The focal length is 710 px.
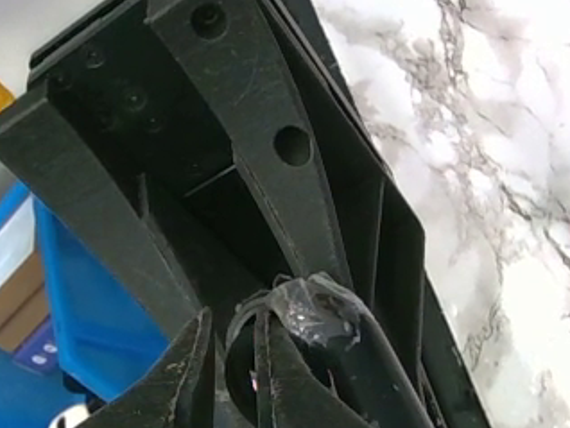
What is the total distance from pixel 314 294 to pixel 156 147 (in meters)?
0.066

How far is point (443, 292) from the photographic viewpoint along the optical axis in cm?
43.3

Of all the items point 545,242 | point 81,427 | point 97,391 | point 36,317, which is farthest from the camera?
point 36,317

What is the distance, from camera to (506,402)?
386mm

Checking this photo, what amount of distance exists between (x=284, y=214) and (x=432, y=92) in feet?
1.151

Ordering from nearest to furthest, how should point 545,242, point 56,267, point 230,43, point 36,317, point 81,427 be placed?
point 81,427, point 230,43, point 545,242, point 56,267, point 36,317

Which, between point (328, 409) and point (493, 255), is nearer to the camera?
point (328, 409)

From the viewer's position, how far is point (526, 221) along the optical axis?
41.3cm

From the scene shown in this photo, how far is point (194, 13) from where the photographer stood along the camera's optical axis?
15.2 cm

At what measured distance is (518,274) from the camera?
0.406m

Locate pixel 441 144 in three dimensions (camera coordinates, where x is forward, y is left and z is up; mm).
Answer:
(469, -103, 46)

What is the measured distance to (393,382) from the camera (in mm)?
142

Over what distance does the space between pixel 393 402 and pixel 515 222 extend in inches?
11.82

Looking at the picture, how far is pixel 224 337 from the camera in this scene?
16.9cm

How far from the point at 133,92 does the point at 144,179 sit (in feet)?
0.072

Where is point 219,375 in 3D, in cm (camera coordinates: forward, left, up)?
(16.6, 1.6, -3.8)

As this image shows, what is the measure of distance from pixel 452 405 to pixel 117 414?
1.154 feet

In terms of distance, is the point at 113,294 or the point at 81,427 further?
the point at 113,294

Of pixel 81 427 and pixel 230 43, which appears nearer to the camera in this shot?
pixel 81 427

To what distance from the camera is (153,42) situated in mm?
167

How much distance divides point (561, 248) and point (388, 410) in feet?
0.945

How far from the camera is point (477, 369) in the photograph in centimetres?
40.3

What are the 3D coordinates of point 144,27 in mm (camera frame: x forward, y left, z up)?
(164, 33, 43)
